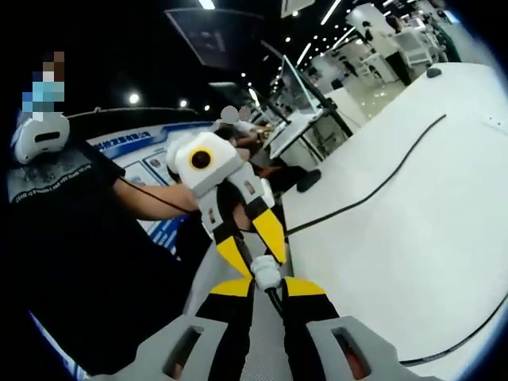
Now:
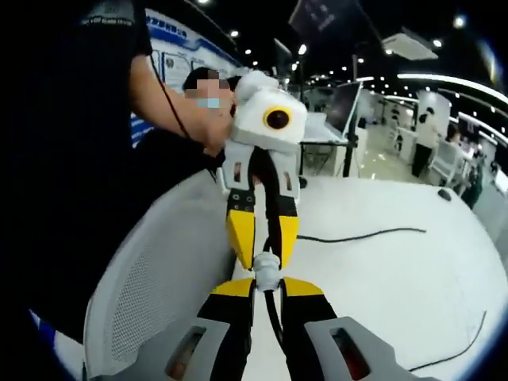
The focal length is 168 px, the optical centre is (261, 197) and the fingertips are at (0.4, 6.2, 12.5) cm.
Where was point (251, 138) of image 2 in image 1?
[204, 185]
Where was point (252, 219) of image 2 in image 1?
[232, 241]
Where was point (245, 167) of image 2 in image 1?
[215, 207]
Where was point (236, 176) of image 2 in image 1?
[212, 220]
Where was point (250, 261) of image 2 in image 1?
[248, 272]
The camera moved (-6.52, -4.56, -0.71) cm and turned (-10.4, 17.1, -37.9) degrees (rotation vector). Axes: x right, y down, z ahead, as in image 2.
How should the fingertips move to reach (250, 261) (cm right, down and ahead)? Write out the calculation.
Match in image 1: (248, 272)
Lens distortion: small
Corrected for the turn = (248, 272) rotated by (10.4, -17.1, 37.9) degrees = (163, 205)
Shift in x = 163 - 250 = -87 px
Pixels from centre = 163 - 261 = -98 px
Depth = (focal length * move right - pixels from centre * move ahead) / shift = (168 * (-6.52) - (-98) * (-0.71)) / (-87) = (-1095.36 - 69.58) / (-87) = -1164.94 / (-87) = 13.4 cm
Right of the camera: about -1.0 cm
Down from the camera: about 5.4 cm
From the fingertips = (right, down, depth) - fingertips = (-1.0, 5.4, 13.4) - (0.4, 6.2, 12.5) = (-1.4, -0.8, 0.9) cm
Between the fingers? maybe
